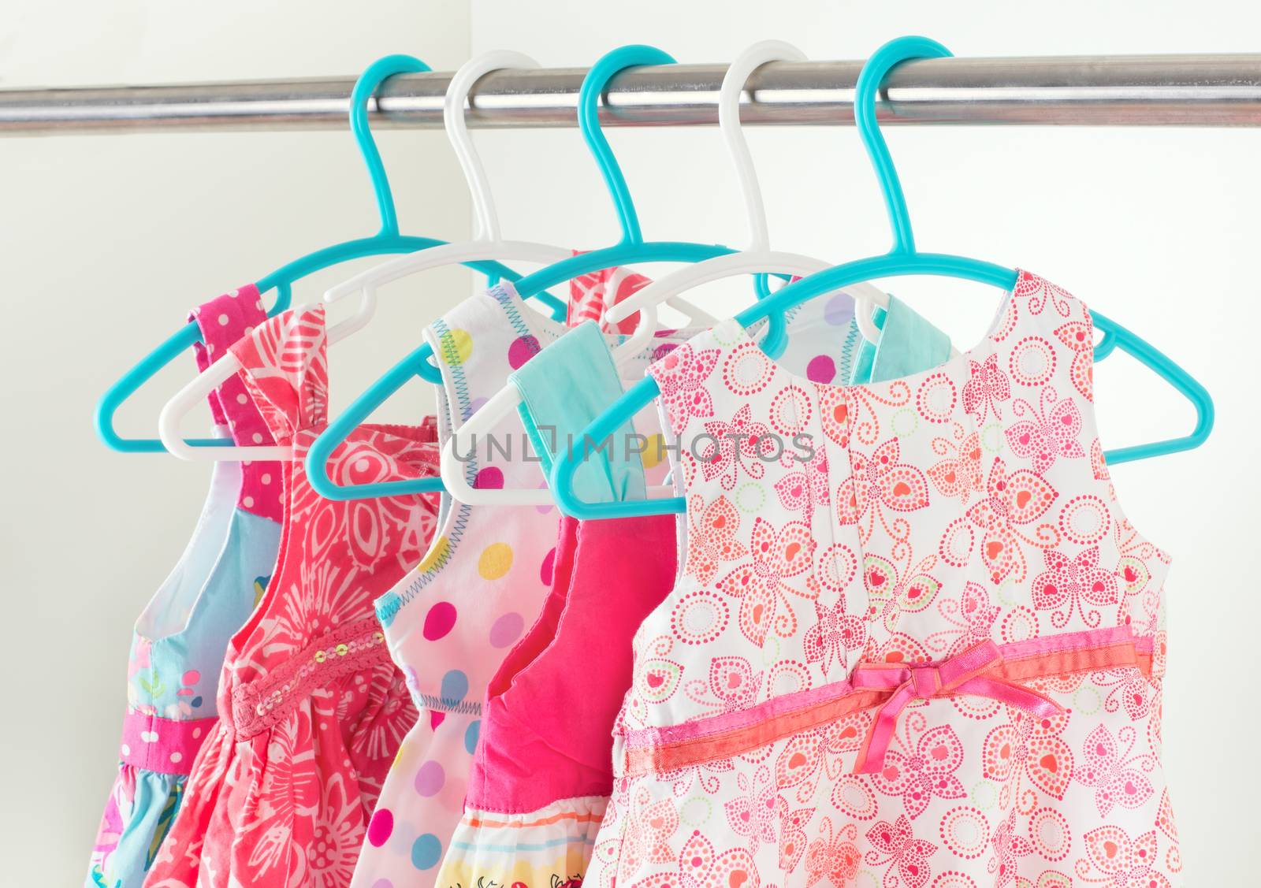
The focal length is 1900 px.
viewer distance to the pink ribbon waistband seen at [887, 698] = 82.6 centimeters
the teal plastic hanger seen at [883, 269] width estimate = 25.5 centimeters
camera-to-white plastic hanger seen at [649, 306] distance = 85.1 centimeters
